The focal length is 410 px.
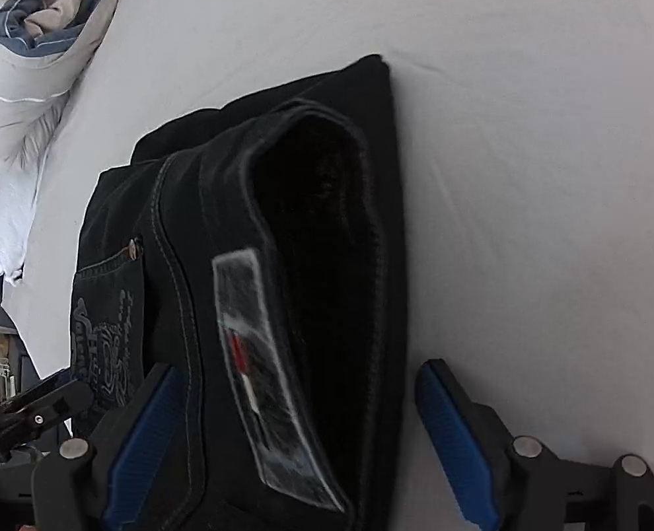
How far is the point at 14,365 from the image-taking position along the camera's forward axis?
119.7 cm

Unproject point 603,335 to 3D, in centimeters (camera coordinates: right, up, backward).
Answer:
(6.6, -1.7, -8.1)

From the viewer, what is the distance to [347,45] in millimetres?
154

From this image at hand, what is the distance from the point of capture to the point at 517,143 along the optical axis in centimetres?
10.2

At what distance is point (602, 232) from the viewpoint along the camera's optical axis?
0.084m

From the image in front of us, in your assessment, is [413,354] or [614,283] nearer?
[614,283]

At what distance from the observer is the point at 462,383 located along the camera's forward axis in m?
0.105

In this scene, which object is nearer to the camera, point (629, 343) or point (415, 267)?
point (629, 343)

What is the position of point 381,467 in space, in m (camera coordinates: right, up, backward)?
(0.016, -0.058, -0.107)

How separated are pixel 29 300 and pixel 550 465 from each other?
0.939 meters

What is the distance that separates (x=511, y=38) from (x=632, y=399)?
107 mm

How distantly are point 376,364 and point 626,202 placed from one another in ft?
0.262

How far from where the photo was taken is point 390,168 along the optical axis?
122 mm

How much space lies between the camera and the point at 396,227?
0.119m

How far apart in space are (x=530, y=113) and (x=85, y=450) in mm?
138

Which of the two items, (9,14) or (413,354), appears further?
(9,14)

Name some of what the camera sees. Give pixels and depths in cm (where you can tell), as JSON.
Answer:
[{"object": "jeans", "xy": [189, 211]}, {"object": "rolled duvet", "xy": [30, 65], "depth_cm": 58.2}]

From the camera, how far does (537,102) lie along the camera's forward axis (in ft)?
0.323
